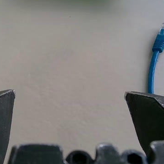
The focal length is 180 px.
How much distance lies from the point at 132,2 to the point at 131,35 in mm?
58

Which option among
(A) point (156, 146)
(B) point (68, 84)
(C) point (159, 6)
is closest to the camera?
(A) point (156, 146)

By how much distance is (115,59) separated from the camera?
0.20m

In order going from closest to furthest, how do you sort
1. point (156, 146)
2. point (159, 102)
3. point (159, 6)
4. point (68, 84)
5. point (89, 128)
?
point (156, 146), point (159, 102), point (89, 128), point (68, 84), point (159, 6)

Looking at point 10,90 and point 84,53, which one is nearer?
point 10,90

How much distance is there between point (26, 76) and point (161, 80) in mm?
131

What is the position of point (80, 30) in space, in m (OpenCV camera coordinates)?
(-0.003, -0.061, 0.221)

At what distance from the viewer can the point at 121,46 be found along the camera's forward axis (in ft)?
0.68

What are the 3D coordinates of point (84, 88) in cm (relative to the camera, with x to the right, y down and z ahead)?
(0.1, 0.6, 17.9)

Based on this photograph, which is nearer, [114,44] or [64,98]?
[64,98]

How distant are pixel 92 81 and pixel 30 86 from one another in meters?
0.06

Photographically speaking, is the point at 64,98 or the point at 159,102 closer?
the point at 159,102

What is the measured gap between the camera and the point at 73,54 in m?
0.20

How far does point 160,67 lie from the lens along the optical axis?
0.624ft

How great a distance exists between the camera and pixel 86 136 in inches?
5.97

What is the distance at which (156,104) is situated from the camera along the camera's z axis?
0.257 feet

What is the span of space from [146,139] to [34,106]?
10.9 cm

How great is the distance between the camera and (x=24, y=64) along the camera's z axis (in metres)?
0.19

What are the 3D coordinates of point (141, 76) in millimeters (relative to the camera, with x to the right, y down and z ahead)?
(56, -5, 185)

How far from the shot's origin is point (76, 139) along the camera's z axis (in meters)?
0.15

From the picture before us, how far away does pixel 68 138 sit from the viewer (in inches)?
5.92

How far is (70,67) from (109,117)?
0.07 metres
